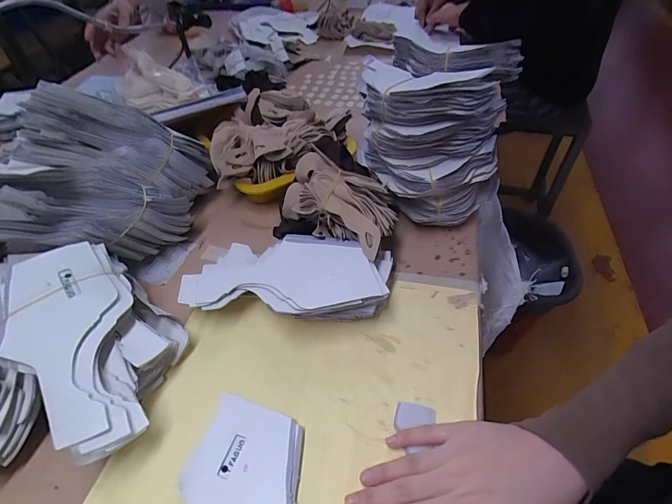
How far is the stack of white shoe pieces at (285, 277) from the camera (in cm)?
42.5
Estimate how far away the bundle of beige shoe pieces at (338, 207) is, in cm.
45.2
